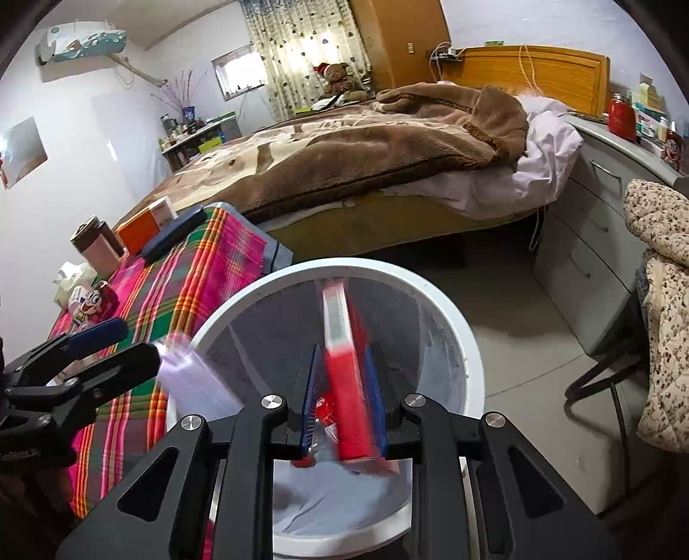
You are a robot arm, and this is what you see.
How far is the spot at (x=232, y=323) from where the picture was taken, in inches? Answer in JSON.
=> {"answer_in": 9.5}
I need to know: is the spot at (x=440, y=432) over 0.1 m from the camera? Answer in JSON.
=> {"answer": false}
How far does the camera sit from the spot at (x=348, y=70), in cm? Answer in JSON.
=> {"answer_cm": 187.7}
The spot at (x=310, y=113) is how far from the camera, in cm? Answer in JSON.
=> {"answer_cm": 197.7}
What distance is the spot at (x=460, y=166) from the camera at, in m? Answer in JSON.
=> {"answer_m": 0.494}
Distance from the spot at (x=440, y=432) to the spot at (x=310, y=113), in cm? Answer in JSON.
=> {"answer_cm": 249.0}
